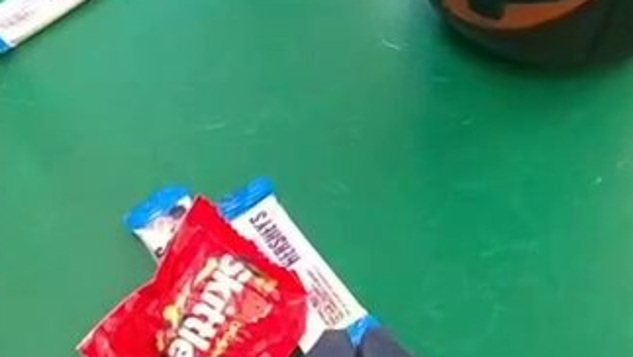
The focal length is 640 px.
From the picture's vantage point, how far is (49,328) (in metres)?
0.27

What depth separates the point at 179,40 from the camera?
364mm

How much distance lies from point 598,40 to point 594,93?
3.7 centimetres

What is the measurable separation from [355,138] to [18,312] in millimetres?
176

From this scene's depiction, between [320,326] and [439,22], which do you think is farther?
[439,22]

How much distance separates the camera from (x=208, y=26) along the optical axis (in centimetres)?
36.8

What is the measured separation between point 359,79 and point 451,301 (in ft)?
0.43

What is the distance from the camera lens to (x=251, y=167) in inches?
12.23

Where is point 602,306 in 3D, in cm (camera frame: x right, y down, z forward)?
(11.7, 5.3, 25.9)

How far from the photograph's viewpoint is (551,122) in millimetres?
314

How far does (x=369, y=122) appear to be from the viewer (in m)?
0.32

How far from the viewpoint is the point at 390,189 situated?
0.978ft

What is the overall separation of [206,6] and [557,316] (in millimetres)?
254

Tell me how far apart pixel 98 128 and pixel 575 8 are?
0.23 metres

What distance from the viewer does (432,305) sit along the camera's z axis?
10.38 inches

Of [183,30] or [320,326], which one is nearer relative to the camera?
[320,326]

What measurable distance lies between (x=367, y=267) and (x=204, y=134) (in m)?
0.11

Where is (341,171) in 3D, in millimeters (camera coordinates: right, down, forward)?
(12, -3, 306)

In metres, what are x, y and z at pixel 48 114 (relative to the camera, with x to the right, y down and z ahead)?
(-0.143, -0.033, 0.339)

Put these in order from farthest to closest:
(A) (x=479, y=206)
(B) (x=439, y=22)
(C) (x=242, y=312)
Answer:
(B) (x=439, y=22) → (A) (x=479, y=206) → (C) (x=242, y=312)

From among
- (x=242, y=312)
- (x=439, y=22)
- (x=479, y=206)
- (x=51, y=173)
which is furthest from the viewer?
(x=439, y=22)

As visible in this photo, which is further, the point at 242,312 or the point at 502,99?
the point at 502,99

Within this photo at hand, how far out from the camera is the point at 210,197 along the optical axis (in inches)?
11.90
